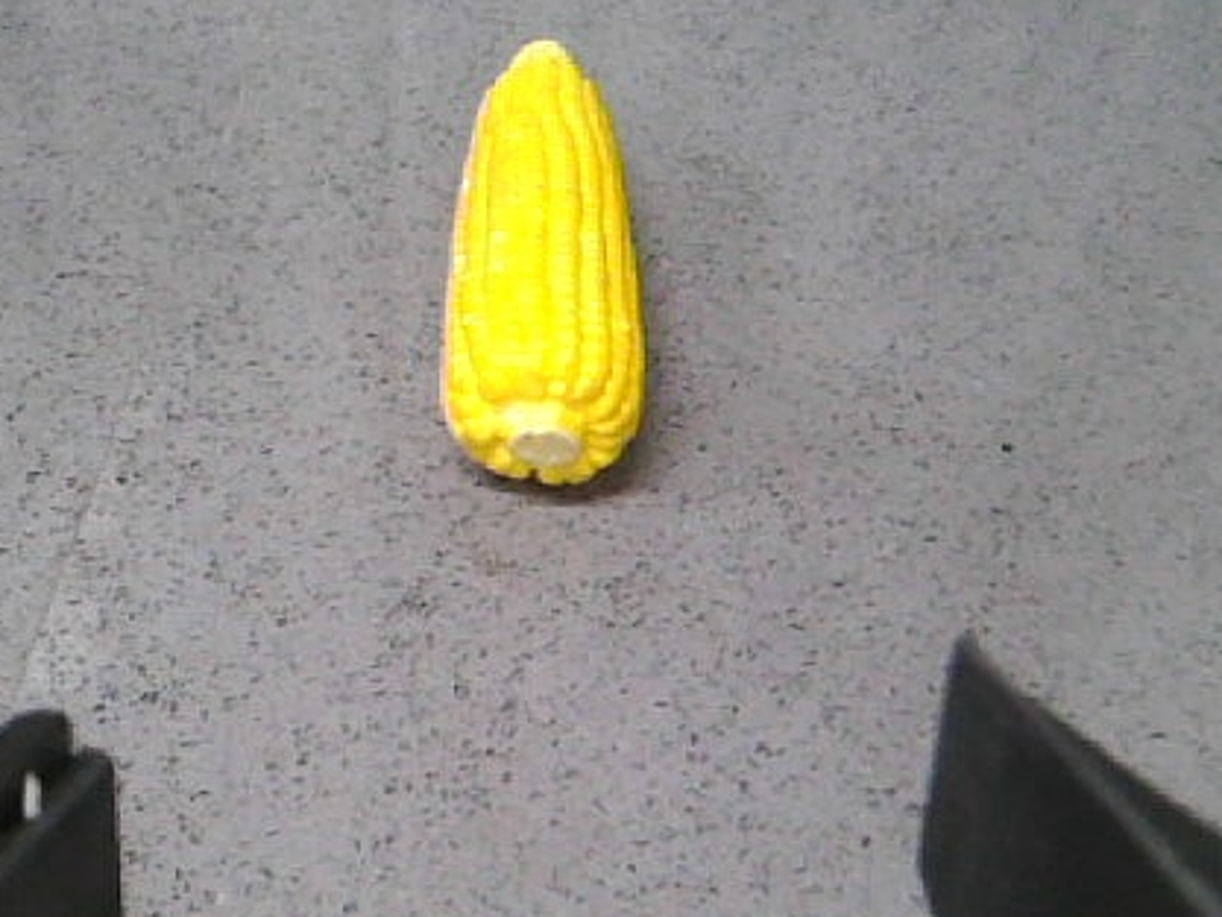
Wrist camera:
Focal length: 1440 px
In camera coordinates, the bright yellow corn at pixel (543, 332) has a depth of 349 millimeters.
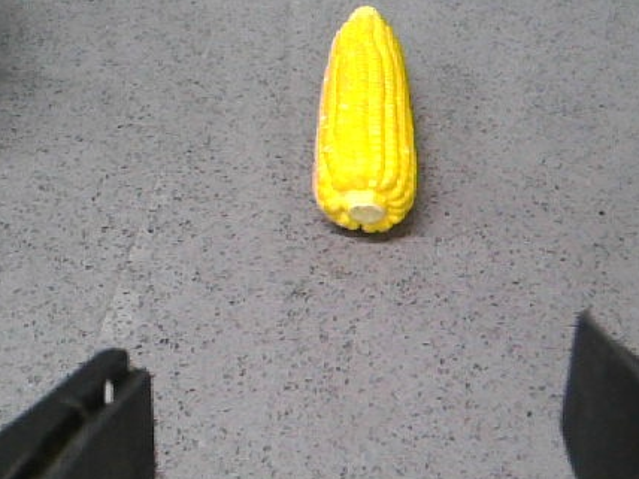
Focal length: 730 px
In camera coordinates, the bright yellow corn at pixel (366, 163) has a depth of 346 millimeters.
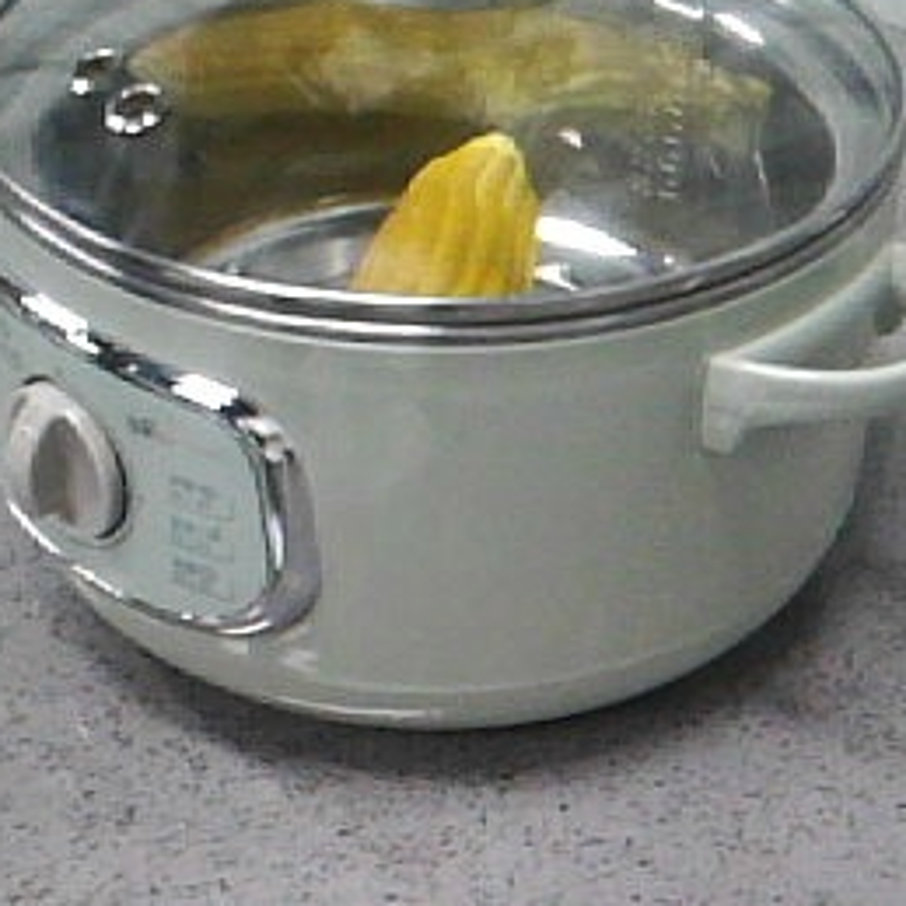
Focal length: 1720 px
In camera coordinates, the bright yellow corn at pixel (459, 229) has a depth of 485 millimeters.
